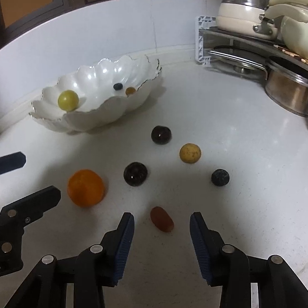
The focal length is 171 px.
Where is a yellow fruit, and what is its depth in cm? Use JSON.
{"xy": [189, 153], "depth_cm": 20.6}
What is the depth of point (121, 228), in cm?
9.4
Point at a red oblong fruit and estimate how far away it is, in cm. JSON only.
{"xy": [161, 219], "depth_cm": 16.5}
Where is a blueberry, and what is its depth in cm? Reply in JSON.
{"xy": [219, 178], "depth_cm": 18.7}
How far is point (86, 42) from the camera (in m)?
0.333
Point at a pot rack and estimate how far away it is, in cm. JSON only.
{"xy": [269, 44], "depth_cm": 24.0}
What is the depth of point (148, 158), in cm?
23.1
